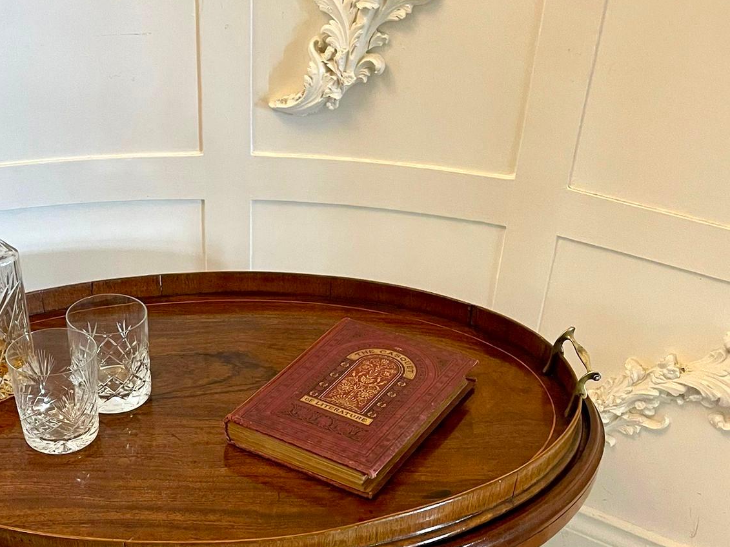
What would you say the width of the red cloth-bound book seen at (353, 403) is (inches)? 5.7 in wide.
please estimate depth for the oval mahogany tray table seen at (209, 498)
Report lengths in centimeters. 110.2 cm.
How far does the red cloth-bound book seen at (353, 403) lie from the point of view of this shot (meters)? Around 1.164 m.
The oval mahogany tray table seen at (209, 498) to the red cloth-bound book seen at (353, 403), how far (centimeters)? Approximately 15.9 cm.
